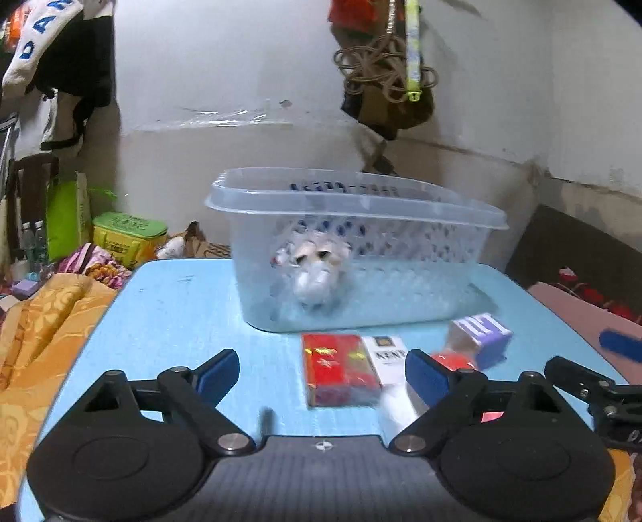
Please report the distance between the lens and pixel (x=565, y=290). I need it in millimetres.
798
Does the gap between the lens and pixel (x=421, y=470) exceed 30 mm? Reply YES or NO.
YES
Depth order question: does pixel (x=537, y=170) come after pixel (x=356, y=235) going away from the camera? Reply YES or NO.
YES
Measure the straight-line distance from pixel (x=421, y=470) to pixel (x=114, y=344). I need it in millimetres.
270
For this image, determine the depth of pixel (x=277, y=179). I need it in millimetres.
359
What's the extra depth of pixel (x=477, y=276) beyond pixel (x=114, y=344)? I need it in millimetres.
220
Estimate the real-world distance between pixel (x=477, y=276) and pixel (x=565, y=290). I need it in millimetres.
710
